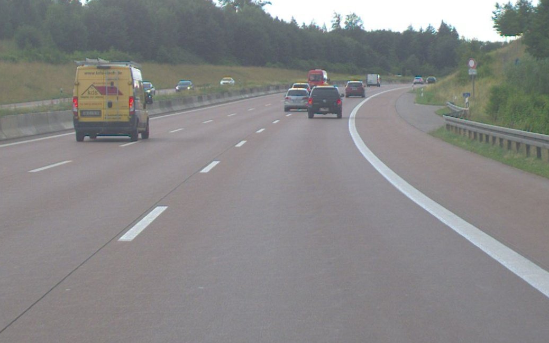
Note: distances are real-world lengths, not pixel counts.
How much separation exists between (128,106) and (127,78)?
0.87 m

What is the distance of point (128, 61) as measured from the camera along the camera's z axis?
58074 mm

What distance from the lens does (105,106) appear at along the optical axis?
57013 millimetres

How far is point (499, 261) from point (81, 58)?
40998 mm

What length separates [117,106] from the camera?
5698cm

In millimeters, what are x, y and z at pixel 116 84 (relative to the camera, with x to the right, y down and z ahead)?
(-4973, -2734, 57038)

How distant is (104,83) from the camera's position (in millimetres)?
57070

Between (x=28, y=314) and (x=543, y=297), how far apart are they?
13.2ft

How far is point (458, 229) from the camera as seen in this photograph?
21030mm

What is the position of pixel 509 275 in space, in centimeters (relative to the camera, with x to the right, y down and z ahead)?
(204, 89, 1575)

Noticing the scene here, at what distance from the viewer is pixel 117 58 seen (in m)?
57.7

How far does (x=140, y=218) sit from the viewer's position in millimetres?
22713

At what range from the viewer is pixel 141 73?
57049mm

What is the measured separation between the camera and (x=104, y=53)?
57.0 meters

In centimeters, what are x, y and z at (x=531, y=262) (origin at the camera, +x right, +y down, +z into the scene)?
(240, 85, 1690)
